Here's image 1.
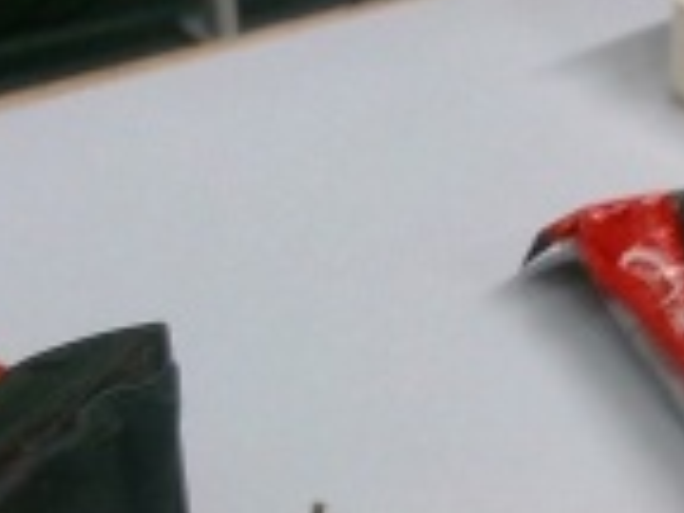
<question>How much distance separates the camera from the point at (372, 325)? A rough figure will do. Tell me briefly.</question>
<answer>That's 348 mm.</answer>
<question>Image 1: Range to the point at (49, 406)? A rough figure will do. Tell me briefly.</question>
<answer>Its depth is about 78 mm.</answer>
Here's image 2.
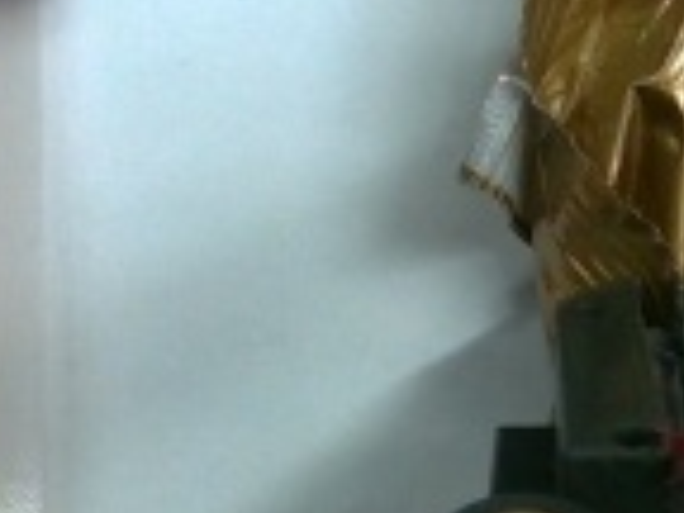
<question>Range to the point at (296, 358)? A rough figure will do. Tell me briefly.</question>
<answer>Around 115 mm.</answer>
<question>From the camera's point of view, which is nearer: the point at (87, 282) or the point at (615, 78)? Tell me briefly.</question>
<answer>Pretty sure it's the point at (615, 78).</answer>
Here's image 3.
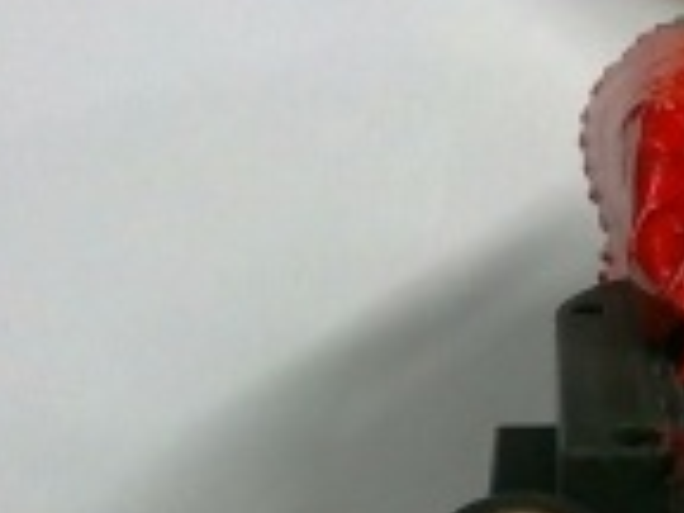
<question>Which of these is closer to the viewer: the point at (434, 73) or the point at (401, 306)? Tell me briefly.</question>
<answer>The point at (401, 306) is closer to the camera.</answer>
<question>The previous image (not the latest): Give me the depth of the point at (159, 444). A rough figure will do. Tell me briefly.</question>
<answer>It's roughly 111 mm from the lens.</answer>
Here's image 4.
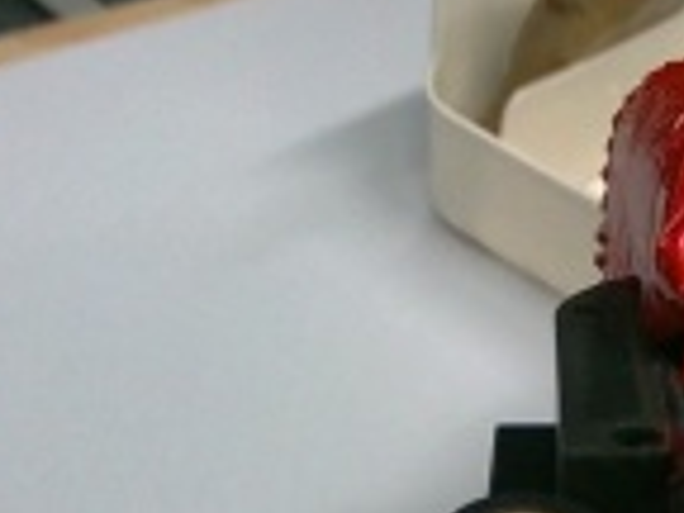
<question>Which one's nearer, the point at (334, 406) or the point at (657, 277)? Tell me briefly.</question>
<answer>The point at (657, 277) is nearer the lens.</answer>
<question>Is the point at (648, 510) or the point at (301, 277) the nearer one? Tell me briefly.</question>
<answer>The closer one is the point at (648, 510).</answer>
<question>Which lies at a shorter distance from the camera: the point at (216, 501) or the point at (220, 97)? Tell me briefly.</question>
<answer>Closer: the point at (216, 501)</answer>
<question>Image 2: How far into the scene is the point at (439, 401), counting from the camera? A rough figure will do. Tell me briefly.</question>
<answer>Maybe 112 mm.</answer>
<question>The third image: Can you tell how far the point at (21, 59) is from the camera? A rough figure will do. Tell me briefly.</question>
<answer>That's 246 mm.</answer>
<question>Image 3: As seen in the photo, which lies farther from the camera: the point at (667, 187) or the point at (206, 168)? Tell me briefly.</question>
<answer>The point at (206, 168) lies farther out.</answer>
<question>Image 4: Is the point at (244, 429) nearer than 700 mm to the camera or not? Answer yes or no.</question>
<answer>yes</answer>
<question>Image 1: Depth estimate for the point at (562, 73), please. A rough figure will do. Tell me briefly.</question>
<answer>The camera is 506 mm from the point at (562, 73).</answer>
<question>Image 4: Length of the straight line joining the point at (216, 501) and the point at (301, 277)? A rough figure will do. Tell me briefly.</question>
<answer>About 90 mm, straight-line.</answer>
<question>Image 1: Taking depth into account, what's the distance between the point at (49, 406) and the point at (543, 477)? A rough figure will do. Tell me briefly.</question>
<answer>Somewhere around 229 mm.</answer>
